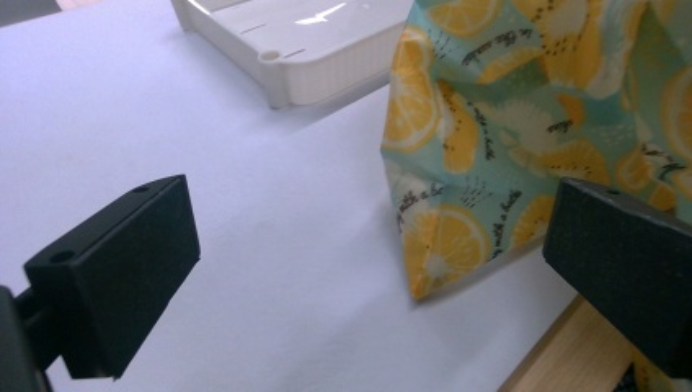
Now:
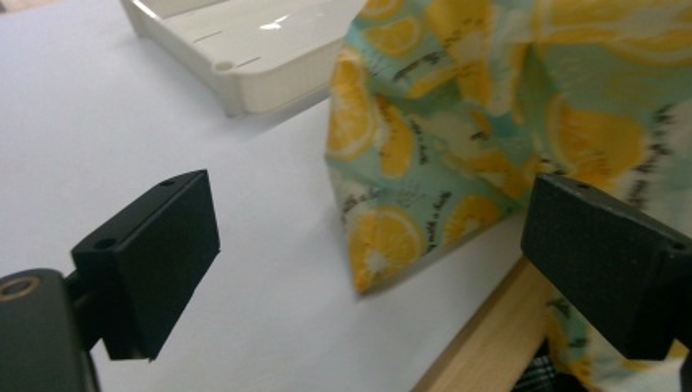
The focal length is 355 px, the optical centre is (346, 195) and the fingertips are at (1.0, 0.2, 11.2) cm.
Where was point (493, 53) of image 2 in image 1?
[610, 16]
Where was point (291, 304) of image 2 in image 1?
[339, 309]
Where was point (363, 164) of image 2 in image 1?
[425, 157]
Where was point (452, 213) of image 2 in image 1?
[522, 214]
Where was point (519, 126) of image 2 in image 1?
[626, 111]
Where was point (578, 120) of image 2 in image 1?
out of view
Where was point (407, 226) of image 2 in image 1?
[471, 227]
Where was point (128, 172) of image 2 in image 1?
[171, 164]
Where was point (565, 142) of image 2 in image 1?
[687, 130]
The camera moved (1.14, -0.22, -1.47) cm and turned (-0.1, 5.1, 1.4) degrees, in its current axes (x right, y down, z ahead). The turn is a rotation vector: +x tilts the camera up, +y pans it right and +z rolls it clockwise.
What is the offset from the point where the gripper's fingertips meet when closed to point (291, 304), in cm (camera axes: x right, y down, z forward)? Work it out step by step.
Match in image 1: (339, 309)
Lens distortion: small
Corrected for the turn = (339, 309) rotated by (0.1, -5.1, -1.4) degrees = (310, 309)
Parallax in x = 310 - 291 = 19 px
Pixels from centre = 310 - 346 = -36 px
Depth = (focal length * move right - pixels from centre * move ahead) / parallax = (355 * 1.14 - (-36) * (-1.47)) / 19 = (404.7 - 52.92) / 19 = 351.78 / 19 = 18.5 cm
Right of the camera = (x - centre x) * depth / focal length = (291 - 346) * 18.5 / 355 = -2.9 cm
Down from the camera = (y - centre y) * depth / focal length = (304 - 195) * 18.5 / 355 = 5.7 cm
From the fingertips = (right, down, depth) - fingertips = (-2.9, 5.7, 18.5) - (1.0, 0.2, 11.2) = (-3.9, 5.5, 7.3) cm
Would closing now pinch that exact spot? no
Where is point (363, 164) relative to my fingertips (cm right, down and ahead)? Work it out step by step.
Match in image 1: (425, 157)
Lens distortion: small
Corrected for the turn = (425, 157) rotated by (0.1, -5.1, -1.4) degrees = (391, 155)
Parallax in x = 391 - 363 = 28 px
Pixels from centre = 391 - 346 = 45 px
Depth = (focal length * move right - pixels from centre * move ahead) / parallax = (355 * 1.14 - 45 * (-1.47)) / 28 = (404.7 - (-66.15)) / 28 = 470.85 / 28 = 16.8 cm
Right of the camera = (x - centre x) * depth / focal length = (363 - 346) * 16.8 / 355 = 0.8 cm
Down from the camera = (y - centre y) * depth / focal length = (164 - 195) * 16.8 / 355 = -1.5 cm
From the fingertips = (right, down, depth) - fingertips = (0.8, -1.5, 16.8) - (1.0, 0.2, 11.2) = (-0.2, -1.7, 5.6) cm
Would closing now pinch that exact spot? no
